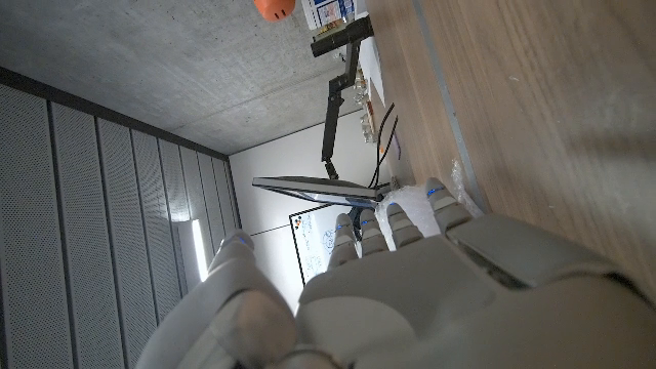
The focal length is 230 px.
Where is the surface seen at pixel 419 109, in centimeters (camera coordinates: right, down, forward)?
(14.8, -13.0, 37.1)

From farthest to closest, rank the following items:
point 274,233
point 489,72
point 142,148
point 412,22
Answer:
point 274,233
point 142,148
point 412,22
point 489,72

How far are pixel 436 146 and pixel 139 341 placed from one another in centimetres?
174.1

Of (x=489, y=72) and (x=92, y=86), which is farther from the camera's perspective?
(x=92, y=86)

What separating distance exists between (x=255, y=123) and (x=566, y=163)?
218.2cm

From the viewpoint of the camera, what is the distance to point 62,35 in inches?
37.24

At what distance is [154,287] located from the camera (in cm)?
142.9

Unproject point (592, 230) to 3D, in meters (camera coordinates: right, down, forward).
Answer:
(0.141, 0.017, 0.121)

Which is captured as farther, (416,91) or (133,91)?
(133,91)

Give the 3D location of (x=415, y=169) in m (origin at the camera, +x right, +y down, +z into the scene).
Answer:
(0.195, -0.054, 0.512)

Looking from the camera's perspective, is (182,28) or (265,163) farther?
(265,163)

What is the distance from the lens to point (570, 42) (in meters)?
0.108

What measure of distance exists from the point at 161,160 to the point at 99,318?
39.35 inches

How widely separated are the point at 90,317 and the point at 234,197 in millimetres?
1468

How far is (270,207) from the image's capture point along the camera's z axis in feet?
7.955

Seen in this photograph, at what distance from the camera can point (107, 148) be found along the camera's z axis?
136.6 cm

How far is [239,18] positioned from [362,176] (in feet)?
4.997

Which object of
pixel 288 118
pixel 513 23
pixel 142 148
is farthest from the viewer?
pixel 288 118

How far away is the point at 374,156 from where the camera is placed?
2.259 m

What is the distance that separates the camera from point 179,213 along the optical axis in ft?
5.756

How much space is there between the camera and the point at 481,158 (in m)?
0.216

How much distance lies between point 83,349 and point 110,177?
2.686 feet

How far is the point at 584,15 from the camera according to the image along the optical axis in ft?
0.325
